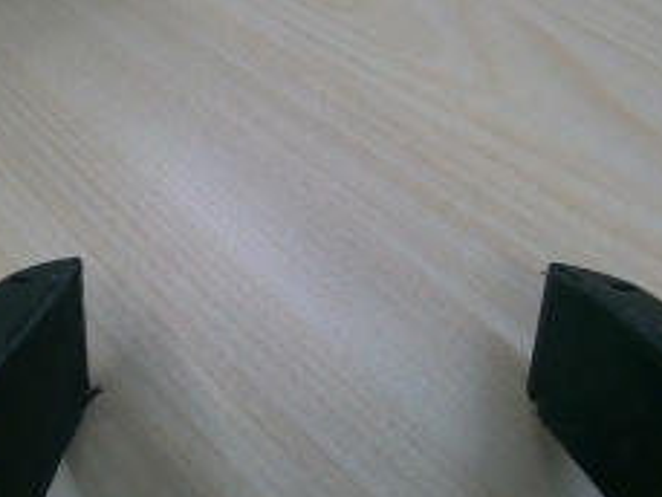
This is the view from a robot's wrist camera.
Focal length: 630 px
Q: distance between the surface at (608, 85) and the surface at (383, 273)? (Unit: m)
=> 0.073 m
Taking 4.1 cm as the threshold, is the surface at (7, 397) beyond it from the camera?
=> Yes.
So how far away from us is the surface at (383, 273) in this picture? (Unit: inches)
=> Looks like 4.6 in.
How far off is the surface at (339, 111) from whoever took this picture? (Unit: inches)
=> About 5.3 in from the camera.
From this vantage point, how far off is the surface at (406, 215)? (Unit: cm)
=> Somewhere near 12.4 cm.
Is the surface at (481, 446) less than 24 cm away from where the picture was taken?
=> Yes.
